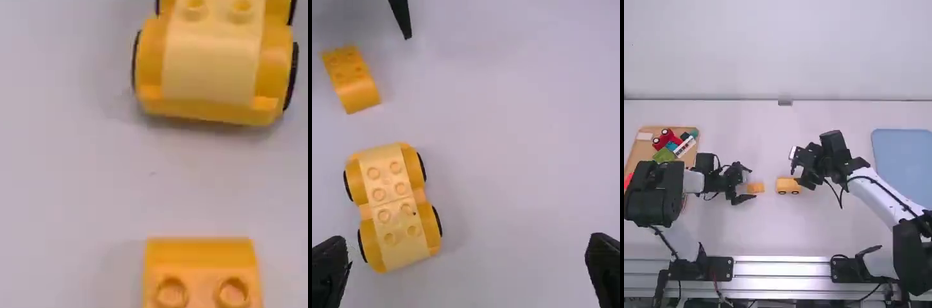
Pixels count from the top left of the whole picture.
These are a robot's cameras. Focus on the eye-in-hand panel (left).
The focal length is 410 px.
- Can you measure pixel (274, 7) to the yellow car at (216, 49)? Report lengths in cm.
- about 4.9cm
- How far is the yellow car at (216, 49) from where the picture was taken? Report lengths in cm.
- about 14.0cm
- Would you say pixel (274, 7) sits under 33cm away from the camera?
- yep
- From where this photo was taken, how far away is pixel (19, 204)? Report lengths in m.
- about 0.152m
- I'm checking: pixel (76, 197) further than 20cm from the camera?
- nope
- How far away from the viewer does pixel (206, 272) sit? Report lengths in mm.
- about 107mm
